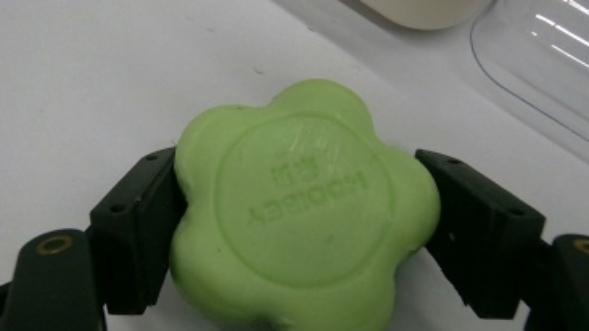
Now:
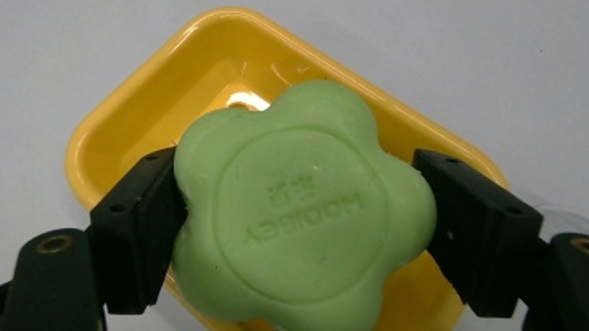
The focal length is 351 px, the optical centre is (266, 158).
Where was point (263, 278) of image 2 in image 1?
moved
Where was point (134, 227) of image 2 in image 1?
on the gripper
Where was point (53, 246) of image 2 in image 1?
on the gripper
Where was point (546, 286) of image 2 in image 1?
on the gripper
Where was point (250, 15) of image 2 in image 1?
out of view
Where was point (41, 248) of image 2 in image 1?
on the gripper
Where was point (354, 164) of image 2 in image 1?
moved
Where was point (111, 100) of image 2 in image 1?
out of view
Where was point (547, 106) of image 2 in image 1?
out of view
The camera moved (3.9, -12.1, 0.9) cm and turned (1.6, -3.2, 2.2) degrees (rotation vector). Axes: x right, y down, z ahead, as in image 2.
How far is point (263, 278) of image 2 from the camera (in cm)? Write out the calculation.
Match in image 1: it moved, so can't triangulate
Depth by eye ≈ 6.7 cm
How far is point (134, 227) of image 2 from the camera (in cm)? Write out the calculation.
Match in image 1: it moves with the camera, so can't triangulate
Depth by eye ≈ 6.6 cm
